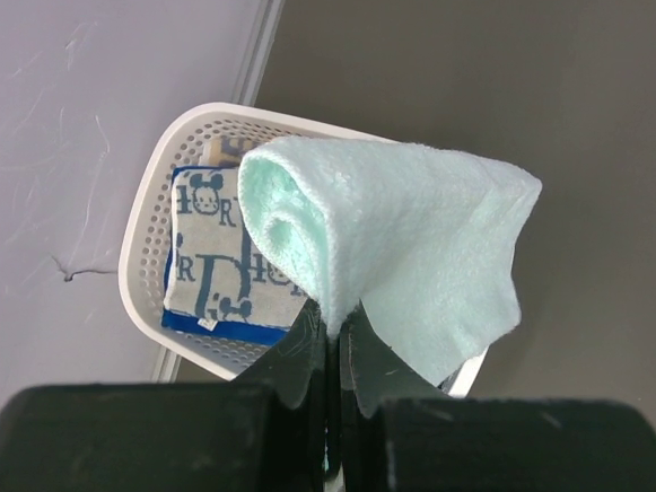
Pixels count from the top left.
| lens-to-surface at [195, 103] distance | 0.535 m |
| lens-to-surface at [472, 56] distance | 0.434 m |
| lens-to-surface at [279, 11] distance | 0.528 m |
